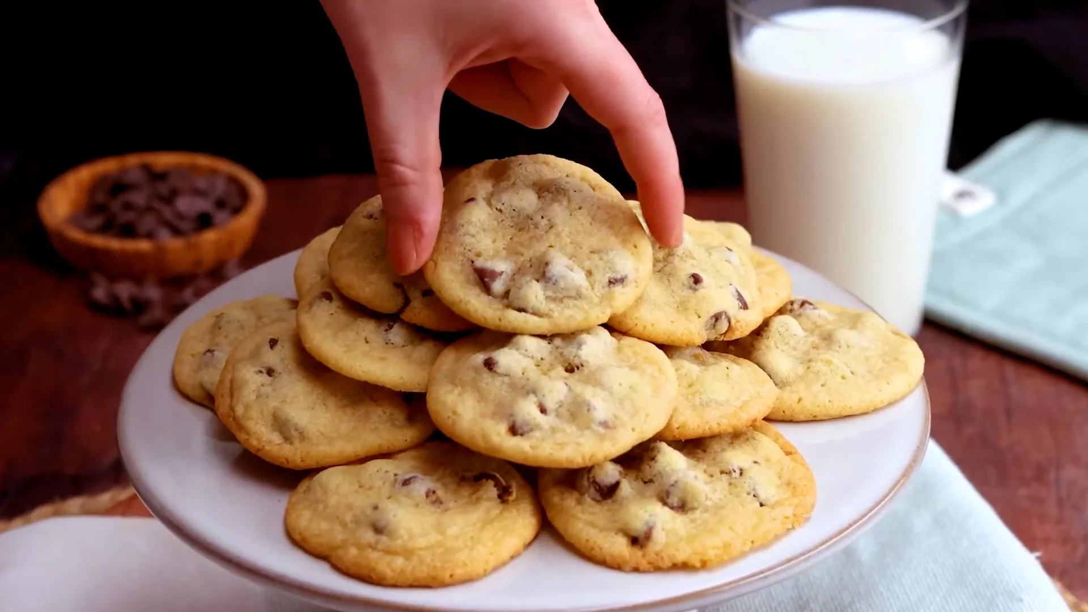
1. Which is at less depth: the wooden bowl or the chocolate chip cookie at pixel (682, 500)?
chocolate chip cookie
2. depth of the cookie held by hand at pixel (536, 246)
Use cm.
46.9
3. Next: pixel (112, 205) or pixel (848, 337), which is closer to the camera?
pixel (848, 337)
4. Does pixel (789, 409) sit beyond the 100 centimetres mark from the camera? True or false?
false
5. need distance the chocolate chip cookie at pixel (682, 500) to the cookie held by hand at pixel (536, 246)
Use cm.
8.4
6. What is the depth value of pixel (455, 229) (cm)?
47.2
